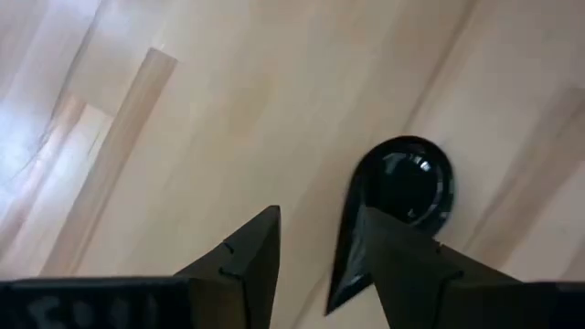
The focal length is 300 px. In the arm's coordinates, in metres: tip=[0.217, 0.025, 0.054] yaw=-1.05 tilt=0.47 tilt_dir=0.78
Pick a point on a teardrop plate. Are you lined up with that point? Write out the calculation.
Teardrop plate: pixel (398, 196)
Going straight down, the gripper lands at: (327, 212)
Offset right in the picture: about 0.036 m
Offset up in the picture: about 0.008 m
Picture right, in the arm's axes = (cos(yaw), sin(yaw)) = (cos(-1.05), sin(-1.05)) = (0.498, -0.867)
Picture up, in the arm's axes = (-sin(yaw), cos(yaw)) = (0.867, 0.498)
Move = offset right * picture right + offset up * picture up = 0.036 * (0.498, -0.867) + 0.008 * (0.867, 0.498) = (0.025, -0.027) m
Target = tip + move = (0.217, 0.025) + (0.025, -0.027) = (0.242, -0.002) m
Length of the move = sqrt(0.025^2 + (-0.027)^2) = 0.037 m
Lined up (within 0.02 m)? 0.037 >= 0.02, so no
